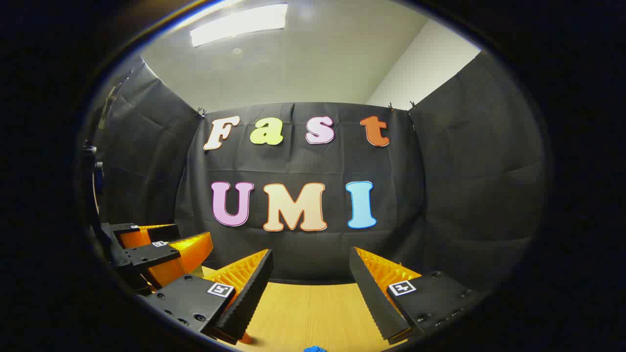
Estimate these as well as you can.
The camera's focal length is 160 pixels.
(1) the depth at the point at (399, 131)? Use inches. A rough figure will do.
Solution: 40 inches
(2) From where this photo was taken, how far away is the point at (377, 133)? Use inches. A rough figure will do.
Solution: 40 inches
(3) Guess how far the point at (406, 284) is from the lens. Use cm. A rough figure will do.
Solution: 7 centimeters
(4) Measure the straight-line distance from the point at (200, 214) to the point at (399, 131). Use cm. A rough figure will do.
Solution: 159 centimeters
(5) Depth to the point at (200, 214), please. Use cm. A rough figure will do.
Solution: 88 centimeters
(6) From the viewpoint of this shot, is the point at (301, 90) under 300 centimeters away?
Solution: yes
